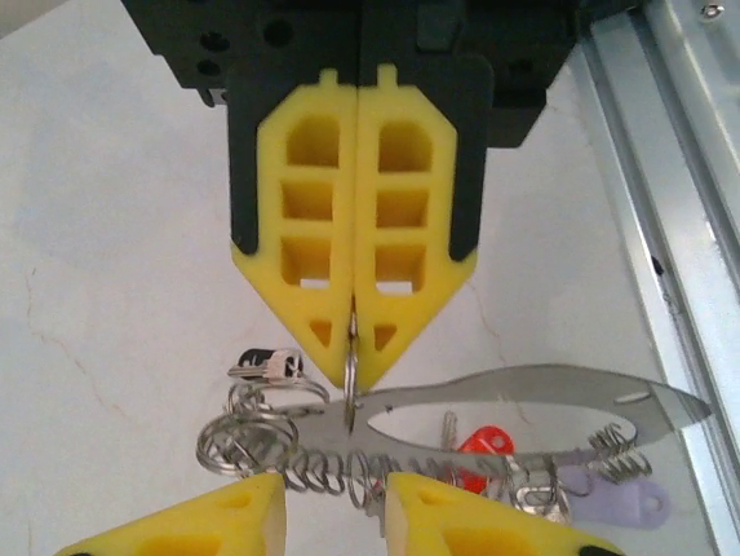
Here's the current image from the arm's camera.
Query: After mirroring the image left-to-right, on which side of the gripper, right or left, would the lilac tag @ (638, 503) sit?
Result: left
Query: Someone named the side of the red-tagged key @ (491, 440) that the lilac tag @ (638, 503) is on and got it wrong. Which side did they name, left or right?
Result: left
